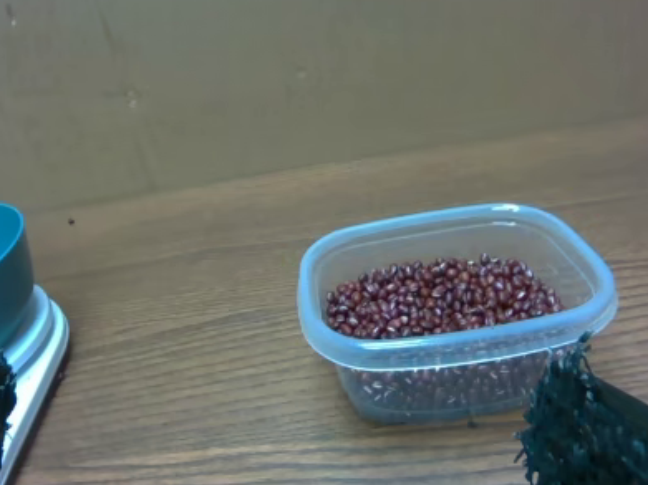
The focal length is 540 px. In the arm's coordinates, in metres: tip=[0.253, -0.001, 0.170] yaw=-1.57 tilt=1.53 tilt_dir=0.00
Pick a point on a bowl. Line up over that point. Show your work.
Bowl: pixel (449, 376)
Spot straight below the gripper: below the picture
Gap right in the picture ≈ 0.061 m
Gap up in the picture ≈ 0.125 m
Picture right, in the arm's axes = (cos(yaw), sin(yaw)) = (cos(-1.57), sin(-1.57)) = (0.001, -1.000)
Picture up, in the arm's axes = (-sin(yaw), cos(yaw)) = (1.000, 0.001)
Move = gap right × picture right + gap up × picture up = 0.061 × (0.001, -1.000) + 0.125 × (1.000, 0.001) = (0.125, -0.061) m
Target = tip + move = (0.253, -0.001) + (0.125, -0.061) = (0.378, -0.062) m
Distance to move = √(0.125² + (-0.061)²) = 0.139 m
Lined up to begin with (within 0.02 m)? 0.139 ≥ 0.02, so no
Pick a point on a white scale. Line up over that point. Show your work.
White scale: pixel (37, 345)
Spot straight below the gripper: below the picture
Gap right in the picture ≈ -0.195 m
Gap up in the picture ≈ 0.209 m
Picture right, in the arm's axes = (cos(yaw), sin(yaw)) = (cos(-1.57), sin(-1.57)) = (0.001, -1.000)
Picture up, in the arm's axes = (-sin(yaw), cos(yaw)) = (1.000, 0.001)
Move = gap right × picture right + gap up × picture up = -0.195 × (0.001, -1.000) + 0.209 × (1.000, 0.001) = (0.209, 0.195) m
Target = tip + move = (0.253, -0.001) + (0.209, 0.195) = (0.462, 0.194) m
Distance to move = √(0.209² + 0.195²) = 0.286 m
Lined up to begin with (within 0.02 m)? 0.286 ≥ 0.02, so no
